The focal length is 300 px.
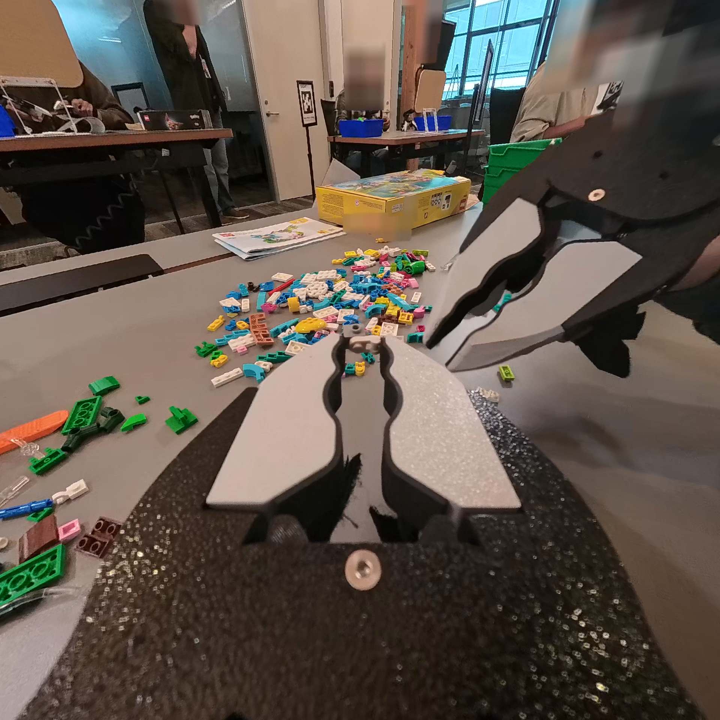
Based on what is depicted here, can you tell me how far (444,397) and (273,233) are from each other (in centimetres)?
55.0

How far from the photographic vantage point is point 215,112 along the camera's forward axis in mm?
3146

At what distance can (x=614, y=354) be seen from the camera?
17.2 cm

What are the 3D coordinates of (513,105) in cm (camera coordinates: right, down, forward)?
(87.8, -145.3, 172.7)

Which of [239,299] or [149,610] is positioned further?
[239,299]

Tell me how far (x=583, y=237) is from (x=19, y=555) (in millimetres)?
327

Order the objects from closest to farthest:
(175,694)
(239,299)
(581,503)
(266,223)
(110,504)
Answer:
(175,694), (581,503), (110,504), (239,299), (266,223)

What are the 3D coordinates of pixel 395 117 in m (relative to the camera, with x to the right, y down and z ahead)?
(0.508, -3.510, 4.373)

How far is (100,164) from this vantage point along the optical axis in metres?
1.202

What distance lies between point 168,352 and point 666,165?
353 mm

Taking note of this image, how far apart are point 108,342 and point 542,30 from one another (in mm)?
6753

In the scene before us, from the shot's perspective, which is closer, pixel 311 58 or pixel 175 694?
pixel 175 694

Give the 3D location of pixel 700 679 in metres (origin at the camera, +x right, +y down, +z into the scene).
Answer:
(0.129, 0.121, 0.115)

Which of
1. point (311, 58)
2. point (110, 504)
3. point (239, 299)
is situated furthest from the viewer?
point (311, 58)

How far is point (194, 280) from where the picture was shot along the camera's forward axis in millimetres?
406

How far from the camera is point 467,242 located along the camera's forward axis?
0.173 meters

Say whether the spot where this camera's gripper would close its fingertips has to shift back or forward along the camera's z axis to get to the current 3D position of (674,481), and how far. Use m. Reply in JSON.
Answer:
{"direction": "forward", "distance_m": 0.032}

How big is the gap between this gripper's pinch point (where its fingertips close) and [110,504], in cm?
17.0

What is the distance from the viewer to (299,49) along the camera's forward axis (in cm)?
336.4

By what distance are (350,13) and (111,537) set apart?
17.433 feet

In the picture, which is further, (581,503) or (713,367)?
(713,367)

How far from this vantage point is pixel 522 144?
1.593 ft

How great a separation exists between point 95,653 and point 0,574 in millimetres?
180

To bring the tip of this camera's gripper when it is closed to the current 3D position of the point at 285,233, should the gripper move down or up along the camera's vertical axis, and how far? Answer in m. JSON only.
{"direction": "up", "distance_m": 0.222}

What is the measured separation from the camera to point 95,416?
8.63 inches

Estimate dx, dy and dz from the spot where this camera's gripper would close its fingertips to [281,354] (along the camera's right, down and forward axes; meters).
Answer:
(-0.070, 0.004, 0.127)

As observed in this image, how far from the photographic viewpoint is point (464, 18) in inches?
182.69
